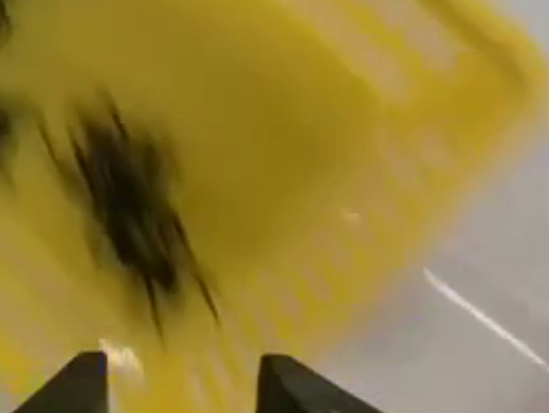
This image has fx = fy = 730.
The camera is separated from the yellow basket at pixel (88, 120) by 185 mm.
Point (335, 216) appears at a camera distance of 177 mm.
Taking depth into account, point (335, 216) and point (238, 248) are 26 mm apart.
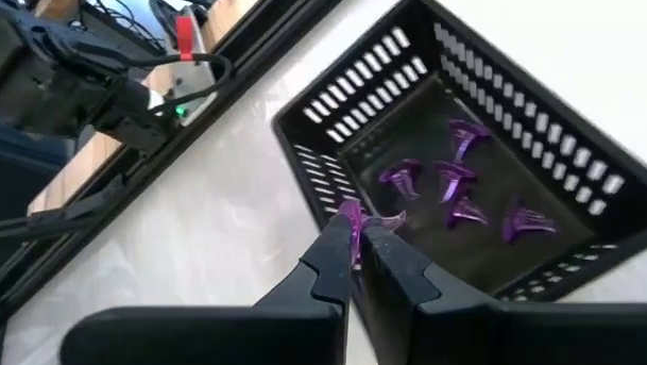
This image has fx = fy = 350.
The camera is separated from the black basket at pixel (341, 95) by 210 mm.
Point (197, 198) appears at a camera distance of 325 mm.
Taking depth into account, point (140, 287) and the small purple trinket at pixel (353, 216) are 300 mm apart.
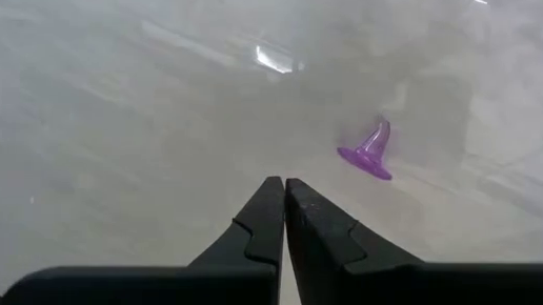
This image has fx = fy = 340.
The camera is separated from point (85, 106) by 151 mm.
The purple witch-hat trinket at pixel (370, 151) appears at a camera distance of 139 mm.
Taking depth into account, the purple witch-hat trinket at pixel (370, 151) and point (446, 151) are 28 mm apart.
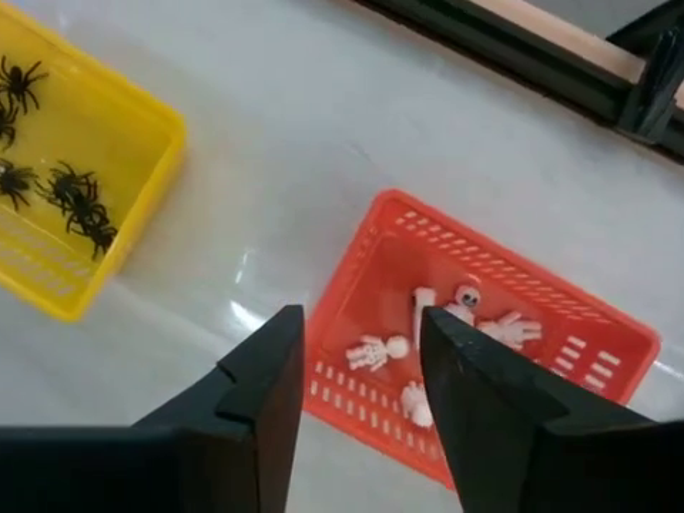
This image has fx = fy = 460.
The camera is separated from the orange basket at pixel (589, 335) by 257 mm.
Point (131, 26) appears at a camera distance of 261 mm.
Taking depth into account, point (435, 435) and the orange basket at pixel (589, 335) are 101 mm apart.
